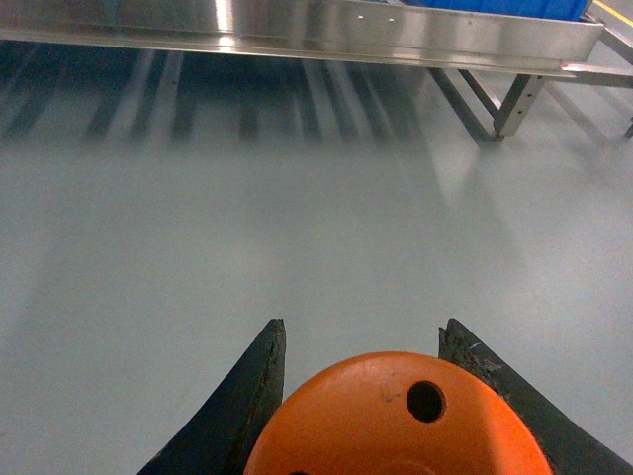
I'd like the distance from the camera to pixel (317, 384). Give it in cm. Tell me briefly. 6.8 centimetres or so.
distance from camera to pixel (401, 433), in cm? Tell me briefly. Approximately 6.0 centimetres.
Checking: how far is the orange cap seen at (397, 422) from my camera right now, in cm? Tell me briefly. Around 6.1 centimetres.
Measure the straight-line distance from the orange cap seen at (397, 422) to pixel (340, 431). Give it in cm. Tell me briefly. Looks like 0.9 centimetres.
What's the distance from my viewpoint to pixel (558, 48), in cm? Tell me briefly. Estimated at 82.5 centimetres.
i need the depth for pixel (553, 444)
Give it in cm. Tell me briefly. Looks like 6.2 centimetres.
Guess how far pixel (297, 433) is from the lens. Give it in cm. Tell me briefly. I'd estimate 6.2 centimetres.
